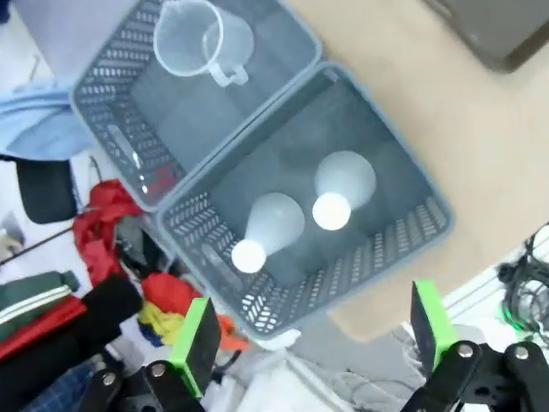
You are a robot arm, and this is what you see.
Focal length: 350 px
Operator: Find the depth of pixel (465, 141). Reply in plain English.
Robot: The distance from the camera to pixel (465, 141) is 424 millimetres.
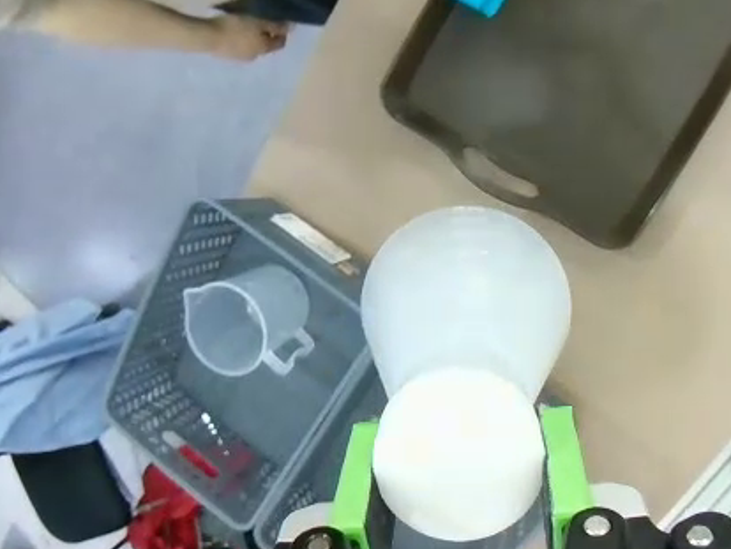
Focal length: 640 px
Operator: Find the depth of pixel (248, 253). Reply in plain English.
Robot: The distance from the camera to pixel (248, 253) is 727 millimetres.
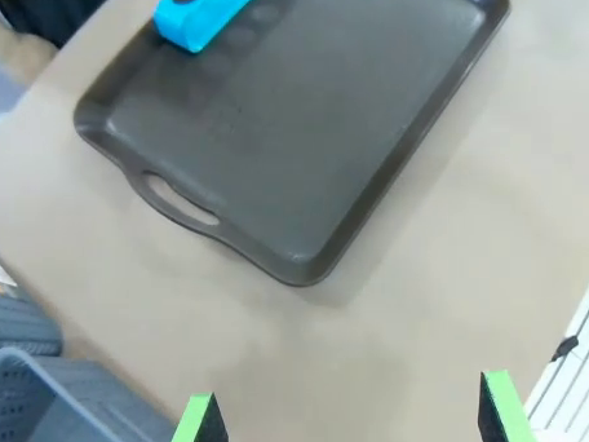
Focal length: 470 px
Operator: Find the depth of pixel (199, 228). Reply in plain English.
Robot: The distance from the camera to pixel (199, 228) is 376 millimetres.
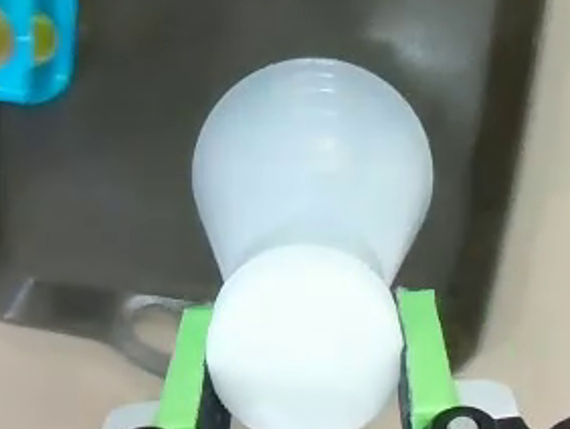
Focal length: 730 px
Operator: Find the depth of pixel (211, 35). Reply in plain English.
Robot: The distance from the camera to pixel (211, 35) is 353 millimetres.
